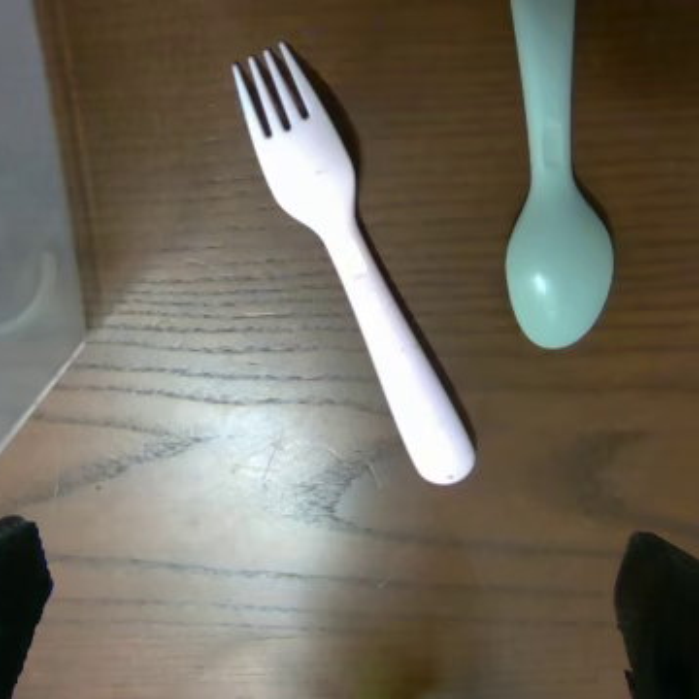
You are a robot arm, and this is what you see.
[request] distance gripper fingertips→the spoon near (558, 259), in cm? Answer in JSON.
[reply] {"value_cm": 14.1}
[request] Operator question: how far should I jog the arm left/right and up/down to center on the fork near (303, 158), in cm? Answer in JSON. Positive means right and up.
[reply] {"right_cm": -0.6, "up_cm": 4.5}
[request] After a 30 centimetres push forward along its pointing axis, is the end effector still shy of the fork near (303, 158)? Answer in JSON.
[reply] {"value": false}
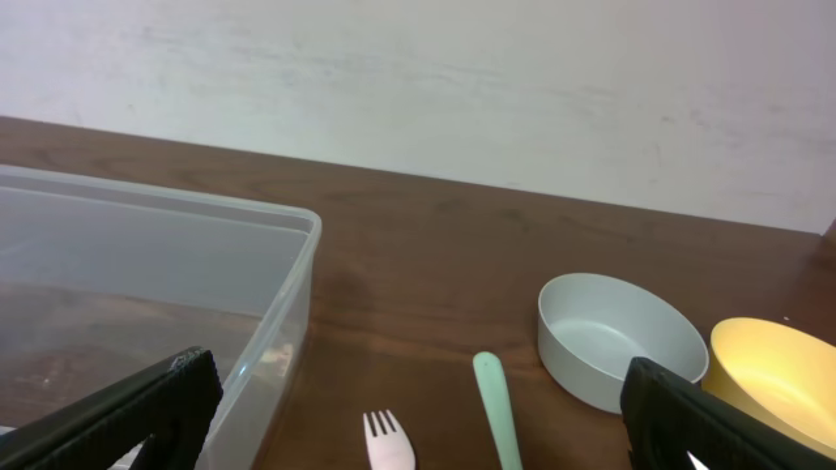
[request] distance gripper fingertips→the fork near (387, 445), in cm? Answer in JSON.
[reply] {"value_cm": 17.9}
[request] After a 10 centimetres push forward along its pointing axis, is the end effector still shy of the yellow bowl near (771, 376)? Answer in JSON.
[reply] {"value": true}
